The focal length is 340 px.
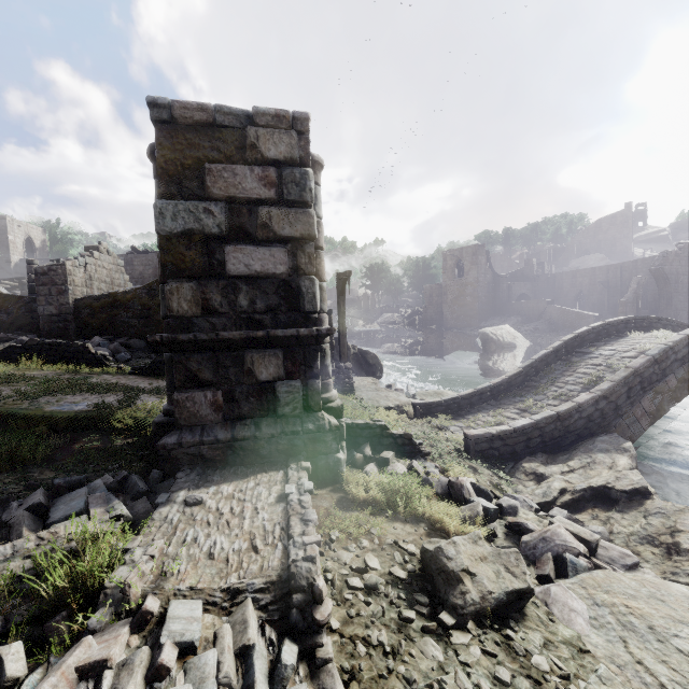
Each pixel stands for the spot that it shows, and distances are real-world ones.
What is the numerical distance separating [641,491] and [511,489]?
8.14 feet

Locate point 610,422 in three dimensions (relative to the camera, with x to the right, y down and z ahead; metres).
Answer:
(7.96, 2.33, 10.29)

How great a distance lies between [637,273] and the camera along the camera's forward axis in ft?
126

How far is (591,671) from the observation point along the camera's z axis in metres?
3.35

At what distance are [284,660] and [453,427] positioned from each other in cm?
1034

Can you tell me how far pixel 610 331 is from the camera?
47.7ft

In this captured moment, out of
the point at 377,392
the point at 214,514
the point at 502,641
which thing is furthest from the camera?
the point at 377,392

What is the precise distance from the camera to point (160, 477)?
5363mm

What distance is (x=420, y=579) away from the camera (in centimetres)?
417

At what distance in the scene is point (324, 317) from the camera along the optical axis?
7039 mm

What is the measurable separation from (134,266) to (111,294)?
21703mm

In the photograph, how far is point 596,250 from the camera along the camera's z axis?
2857 inches

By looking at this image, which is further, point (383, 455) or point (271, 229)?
point (383, 455)

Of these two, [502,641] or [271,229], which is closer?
[502,641]

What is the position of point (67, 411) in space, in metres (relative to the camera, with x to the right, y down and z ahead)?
(-5.77, 1.40, 7.17)

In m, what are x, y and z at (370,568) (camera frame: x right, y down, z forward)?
(0.32, 2.76, 4.23)

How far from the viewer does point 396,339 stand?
169ft

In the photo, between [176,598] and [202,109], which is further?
[202,109]

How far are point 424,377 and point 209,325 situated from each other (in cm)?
2120

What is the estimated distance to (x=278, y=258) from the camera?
236 inches

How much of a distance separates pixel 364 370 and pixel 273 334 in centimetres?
1654

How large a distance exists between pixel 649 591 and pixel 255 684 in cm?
488

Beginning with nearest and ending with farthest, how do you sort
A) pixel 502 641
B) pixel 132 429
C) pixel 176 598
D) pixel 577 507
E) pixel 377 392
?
pixel 176 598 → pixel 502 641 → pixel 132 429 → pixel 577 507 → pixel 377 392
